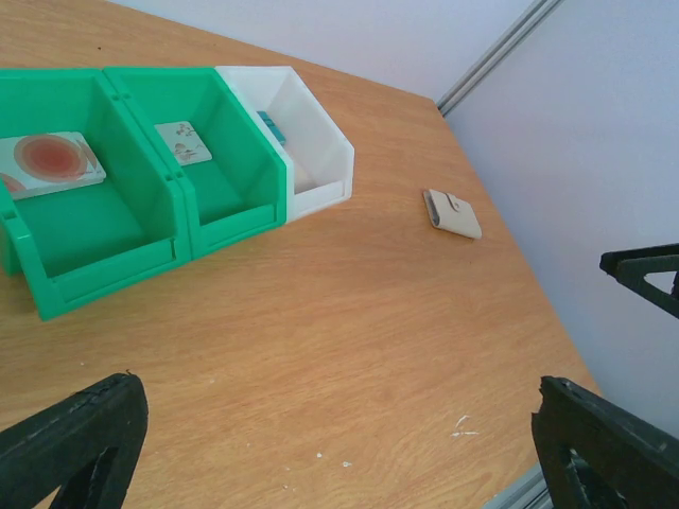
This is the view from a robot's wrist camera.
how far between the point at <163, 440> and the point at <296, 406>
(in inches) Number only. 4.7
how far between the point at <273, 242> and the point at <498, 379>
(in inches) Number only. 14.2
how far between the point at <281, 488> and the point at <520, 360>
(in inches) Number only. 16.7
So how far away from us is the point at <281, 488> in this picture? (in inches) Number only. 13.4
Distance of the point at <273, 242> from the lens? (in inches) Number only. 18.5
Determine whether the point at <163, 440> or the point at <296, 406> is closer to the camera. point at <163, 440>
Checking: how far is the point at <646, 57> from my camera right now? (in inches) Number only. 26.5
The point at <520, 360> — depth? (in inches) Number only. 24.3
